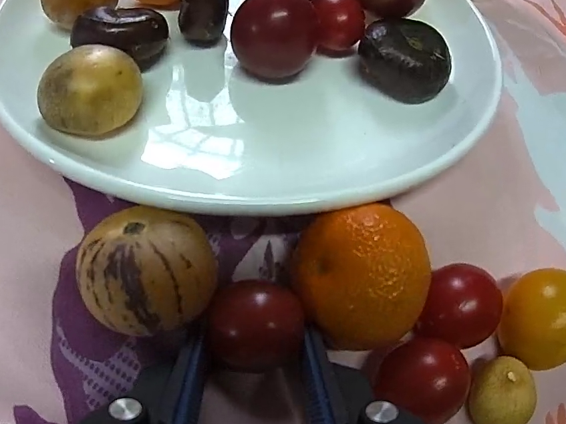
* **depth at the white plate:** 15 cm
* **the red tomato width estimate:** 3 cm
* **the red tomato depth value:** 11 cm
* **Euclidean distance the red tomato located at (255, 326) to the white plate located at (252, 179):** 6 cm
